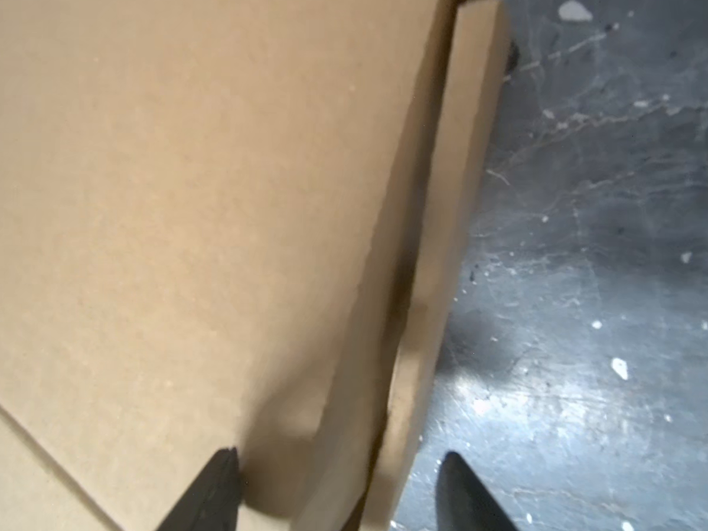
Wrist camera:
nearest to cam (the surface at (403, 55)|the surface at (522, 74)):
the surface at (403, 55)
spatial distance the surface at (152, 421) to the surface at (225, 325):
36 mm
the surface at (152, 421) z distance from camera:
112 mm
the surface at (78, 221) depth value:
125 mm
depth at the surface at (627, 178):
122 mm
the surface at (679, 325) depth estimate:
126 mm
